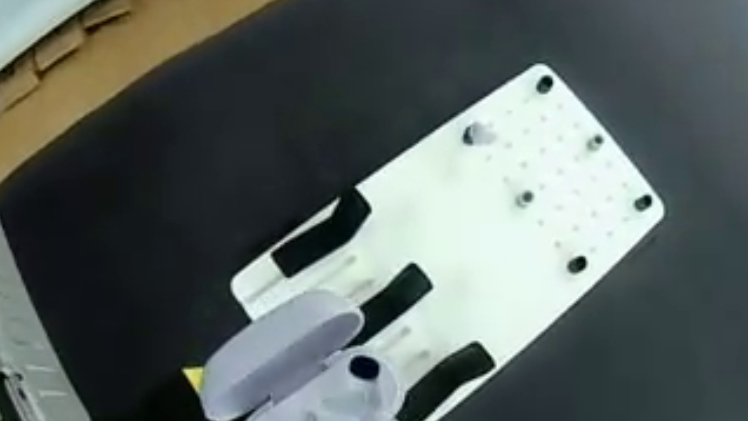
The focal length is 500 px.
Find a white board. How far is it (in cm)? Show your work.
Position in the image: (499, 252)
Edges: (386, 168), (523, 348)
Size in the image = √((523 - 386)² + (348 - 168)²) = 226 px
Real size ≈ 15.6 cm
Distance = focal length · real size / size in the image = 500 · 15.6 / 226 = 34.5 cm
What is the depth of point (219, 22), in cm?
115.0
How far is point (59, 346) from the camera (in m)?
0.31
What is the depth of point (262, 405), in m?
0.13
